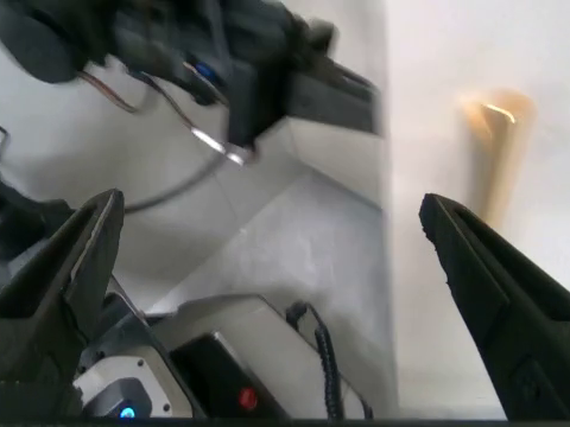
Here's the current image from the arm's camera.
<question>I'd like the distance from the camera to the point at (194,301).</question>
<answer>About 87.2 cm.</answer>
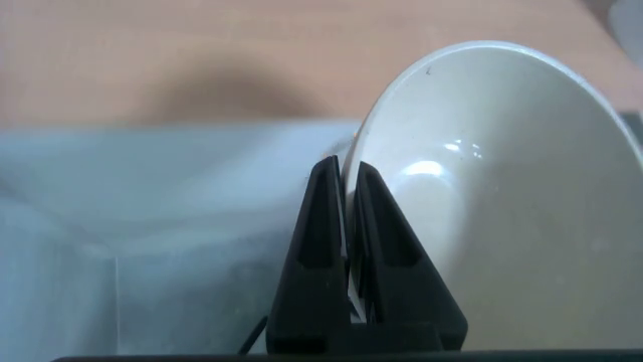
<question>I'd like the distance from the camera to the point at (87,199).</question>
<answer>About 22.8 cm.</answer>
